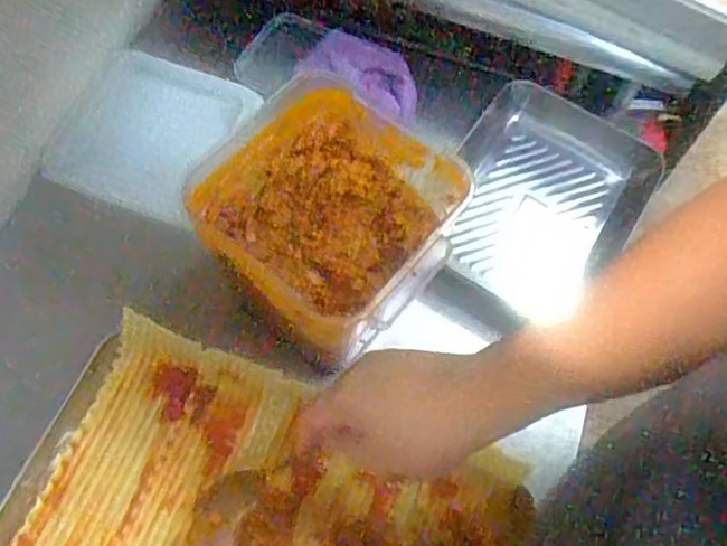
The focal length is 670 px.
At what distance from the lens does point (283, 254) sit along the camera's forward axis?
1.826ft

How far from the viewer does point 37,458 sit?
0.559 metres

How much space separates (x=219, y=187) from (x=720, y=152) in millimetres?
1397

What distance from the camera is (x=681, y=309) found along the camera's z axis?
366 mm

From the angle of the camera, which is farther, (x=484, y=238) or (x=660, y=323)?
(x=484, y=238)

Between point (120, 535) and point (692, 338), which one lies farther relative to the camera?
point (120, 535)

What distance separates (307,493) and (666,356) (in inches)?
12.33

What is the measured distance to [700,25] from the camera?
62.3 centimetres

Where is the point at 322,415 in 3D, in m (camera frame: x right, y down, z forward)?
(-0.027, 0.095, 0.450)

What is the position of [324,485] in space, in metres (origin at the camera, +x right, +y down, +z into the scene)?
(-0.032, 0.177, 0.561)

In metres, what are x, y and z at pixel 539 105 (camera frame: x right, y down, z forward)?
(0.189, -0.180, 0.724)

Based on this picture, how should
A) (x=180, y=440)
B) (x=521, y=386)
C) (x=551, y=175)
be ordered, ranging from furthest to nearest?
(x=551, y=175) > (x=180, y=440) > (x=521, y=386)

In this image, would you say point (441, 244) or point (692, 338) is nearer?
point (692, 338)

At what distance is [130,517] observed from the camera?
54.8cm

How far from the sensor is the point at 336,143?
1.835ft

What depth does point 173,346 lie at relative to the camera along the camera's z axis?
1.920 ft

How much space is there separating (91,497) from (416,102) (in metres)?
0.493

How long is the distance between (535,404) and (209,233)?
0.289 meters

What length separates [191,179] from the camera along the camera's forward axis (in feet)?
1.788

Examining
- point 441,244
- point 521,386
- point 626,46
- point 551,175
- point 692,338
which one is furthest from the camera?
point 551,175

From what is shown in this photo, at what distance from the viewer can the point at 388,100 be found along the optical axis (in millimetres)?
728

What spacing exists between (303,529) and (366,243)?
0.239 m

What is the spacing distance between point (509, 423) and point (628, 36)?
1.398 feet
